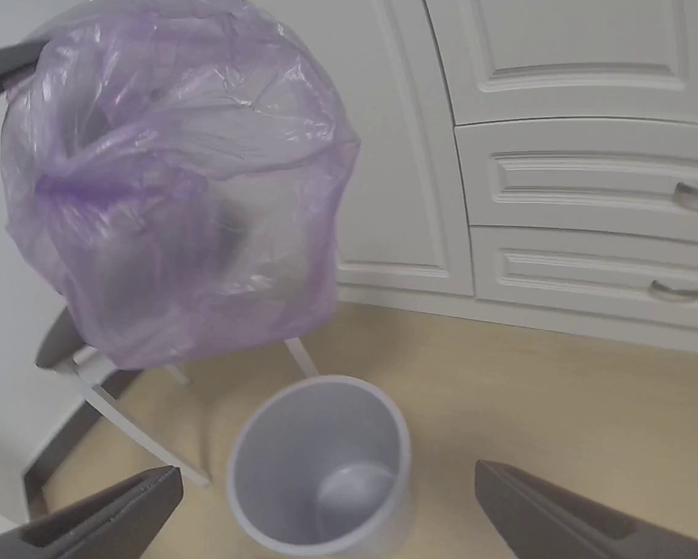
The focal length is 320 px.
- Guess how far the spot at (462,89) is from the lens.
A: 43 cm
B: 77 cm
- A
- Guess how far the spot at (568,407) is from the lens.
A: 25 cm
B: 48 cm
- B
- Guess how far the spot at (167,542) is from the lens.
A: 30 cm
B: 20 cm
C: 45 cm
D: 14 cm
- C
- Guess how far the spot at (558,361) is from the lens.
A: 146 cm
B: 57 cm
C: 235 cm
D: 91 cm
- B
